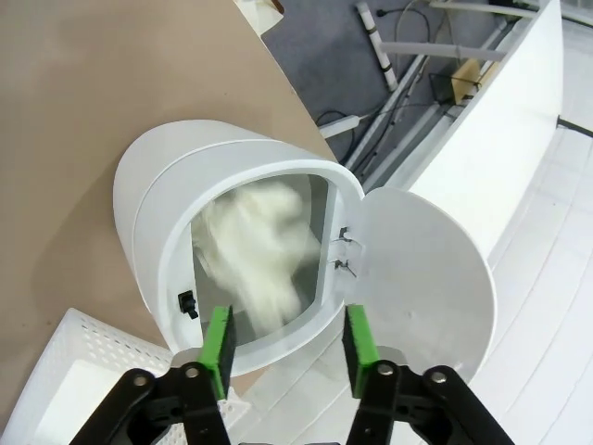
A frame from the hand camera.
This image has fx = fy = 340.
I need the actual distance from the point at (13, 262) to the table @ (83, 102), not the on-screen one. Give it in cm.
approx. 13.5 cm
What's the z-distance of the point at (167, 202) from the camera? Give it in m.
approx. 0.143 m
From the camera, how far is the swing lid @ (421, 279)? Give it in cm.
approx. 15.5 cm
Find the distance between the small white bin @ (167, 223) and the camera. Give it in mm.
approx. 135 mm
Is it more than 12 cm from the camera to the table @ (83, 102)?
yes
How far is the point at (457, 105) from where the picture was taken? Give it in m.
approx. 1.897 m
